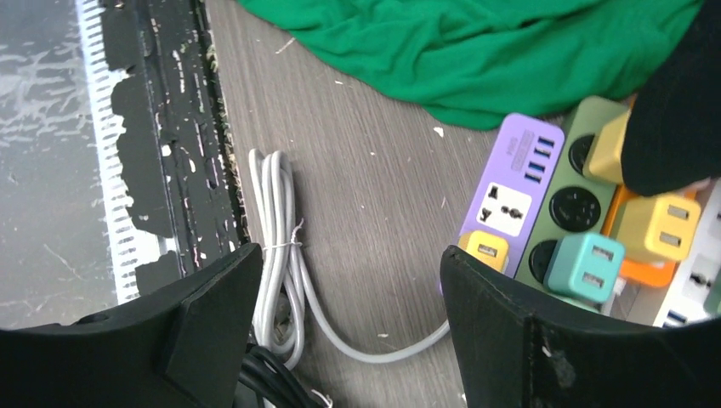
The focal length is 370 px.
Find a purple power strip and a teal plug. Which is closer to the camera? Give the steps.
Purple power strip: pixel (512, 189), depth: about 28.5 cm
Teal plug: pixel (587, 258), depth: about 22.6 cm
Depths: 22.6 < 28.5
Closer: teal plug
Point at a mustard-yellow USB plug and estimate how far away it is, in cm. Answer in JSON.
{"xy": [486, 246], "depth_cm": 23.5}
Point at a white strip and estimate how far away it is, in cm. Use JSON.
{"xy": [136, 251], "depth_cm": 34.5}
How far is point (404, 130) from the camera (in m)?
0.335
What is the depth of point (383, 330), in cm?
30.8
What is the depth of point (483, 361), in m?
0.099
